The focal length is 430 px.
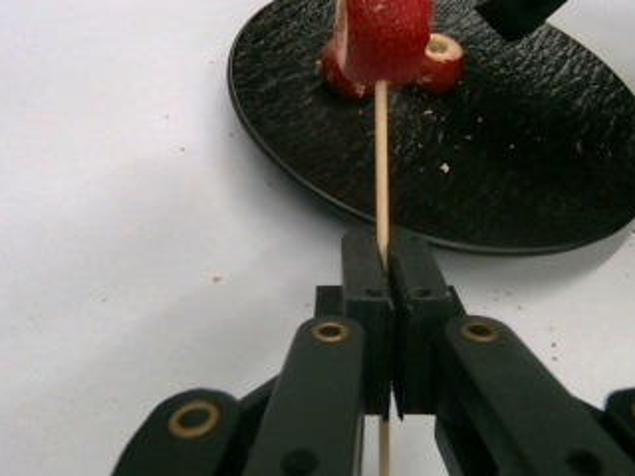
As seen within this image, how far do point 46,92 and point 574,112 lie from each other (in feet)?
0.862

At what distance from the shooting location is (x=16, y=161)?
0.181 m

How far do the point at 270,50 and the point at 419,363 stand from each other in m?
0.184

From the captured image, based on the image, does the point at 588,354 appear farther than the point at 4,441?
Yes

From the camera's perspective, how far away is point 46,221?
166 mm

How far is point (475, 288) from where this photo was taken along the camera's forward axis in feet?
0.542

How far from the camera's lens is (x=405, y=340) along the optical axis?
0.077 metres

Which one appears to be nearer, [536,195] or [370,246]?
[370,246]

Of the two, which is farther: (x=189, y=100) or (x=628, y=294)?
(x=189, y=100)

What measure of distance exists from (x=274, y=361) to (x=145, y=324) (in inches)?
1.76

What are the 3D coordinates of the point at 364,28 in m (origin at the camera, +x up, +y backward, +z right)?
(0.045, -0.092, 0.010)

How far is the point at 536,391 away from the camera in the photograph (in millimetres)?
55

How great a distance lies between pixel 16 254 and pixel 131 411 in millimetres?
74

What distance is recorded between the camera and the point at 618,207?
0.170 m

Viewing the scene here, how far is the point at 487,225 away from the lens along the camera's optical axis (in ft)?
0.527

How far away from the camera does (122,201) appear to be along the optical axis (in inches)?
6.85

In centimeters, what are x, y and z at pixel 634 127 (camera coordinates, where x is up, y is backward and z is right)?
(5.4, -20.4, 15.6)

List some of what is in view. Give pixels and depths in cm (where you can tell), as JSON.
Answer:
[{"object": "round black plate", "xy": [528, 149], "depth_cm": 20.3}, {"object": "thin wooden skewer", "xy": [381, 187]}]
